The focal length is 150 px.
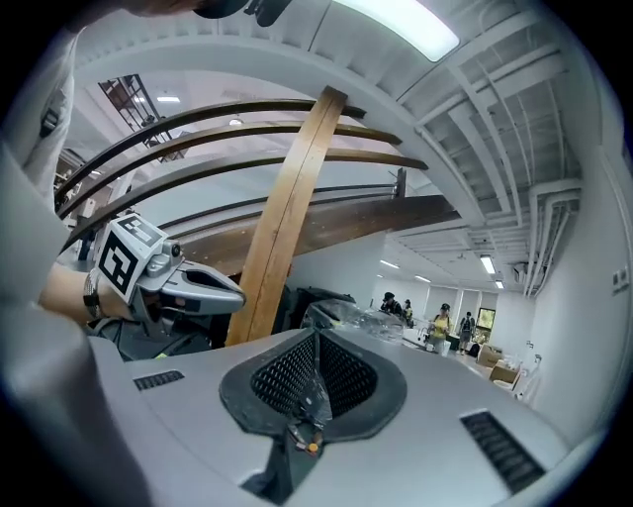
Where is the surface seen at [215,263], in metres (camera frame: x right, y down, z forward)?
(-0.444, 0.035, 0.571)

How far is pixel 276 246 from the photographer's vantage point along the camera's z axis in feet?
1.69

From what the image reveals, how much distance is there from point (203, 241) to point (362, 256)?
2.24 metres

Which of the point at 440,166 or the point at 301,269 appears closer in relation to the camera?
the point at 440,166

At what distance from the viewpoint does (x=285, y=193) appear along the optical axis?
1.740ft

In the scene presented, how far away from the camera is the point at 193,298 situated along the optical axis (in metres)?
0.14

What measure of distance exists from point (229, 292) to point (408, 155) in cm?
149.6

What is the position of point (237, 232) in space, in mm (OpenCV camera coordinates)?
(-354, -105, 611)

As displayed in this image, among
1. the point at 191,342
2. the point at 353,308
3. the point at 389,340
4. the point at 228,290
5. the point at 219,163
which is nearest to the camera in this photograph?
the point at 228,290

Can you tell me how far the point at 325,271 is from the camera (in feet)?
6.99

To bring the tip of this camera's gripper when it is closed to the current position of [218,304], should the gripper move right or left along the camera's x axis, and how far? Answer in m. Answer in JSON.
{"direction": "left", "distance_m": 0.119}

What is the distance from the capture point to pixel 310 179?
56.3cm

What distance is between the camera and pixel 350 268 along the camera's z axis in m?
2.31

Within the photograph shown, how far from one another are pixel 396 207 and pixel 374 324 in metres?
0.79

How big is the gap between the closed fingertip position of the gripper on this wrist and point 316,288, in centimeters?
197.2

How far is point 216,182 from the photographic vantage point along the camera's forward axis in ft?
5.47

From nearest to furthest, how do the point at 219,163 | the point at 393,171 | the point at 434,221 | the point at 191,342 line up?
1. the point at 219,163
2. the point at 191,342
3. the point at 434,221
4. the point at 393,171

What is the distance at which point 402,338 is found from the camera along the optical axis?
99.5cm

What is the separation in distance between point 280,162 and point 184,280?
0.64 meters

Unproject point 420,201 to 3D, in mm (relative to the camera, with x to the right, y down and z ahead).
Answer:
(857, -453, 1062)

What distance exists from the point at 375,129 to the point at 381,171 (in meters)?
2.18

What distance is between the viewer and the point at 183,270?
0.564ft

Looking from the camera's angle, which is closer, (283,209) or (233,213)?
(283,209)

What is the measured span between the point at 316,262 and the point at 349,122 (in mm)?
1640

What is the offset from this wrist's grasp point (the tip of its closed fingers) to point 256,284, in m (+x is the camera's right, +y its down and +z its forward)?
(-0.204, 0.047, 0.382)

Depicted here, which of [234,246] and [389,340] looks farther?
[389,340]

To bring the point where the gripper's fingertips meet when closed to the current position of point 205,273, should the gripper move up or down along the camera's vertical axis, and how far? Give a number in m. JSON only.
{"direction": "up", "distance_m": 0.025}
